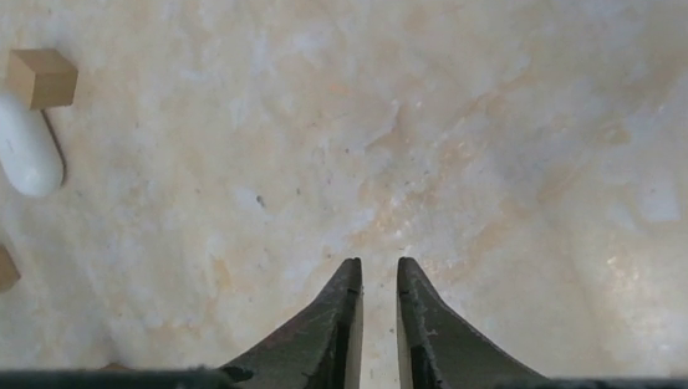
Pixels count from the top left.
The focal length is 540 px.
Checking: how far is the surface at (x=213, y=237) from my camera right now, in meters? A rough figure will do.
roughly 0.30 m

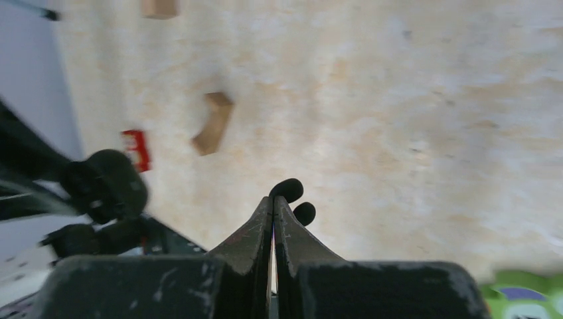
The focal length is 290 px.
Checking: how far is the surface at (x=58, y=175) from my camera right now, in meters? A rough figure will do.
roughly 0.22 m

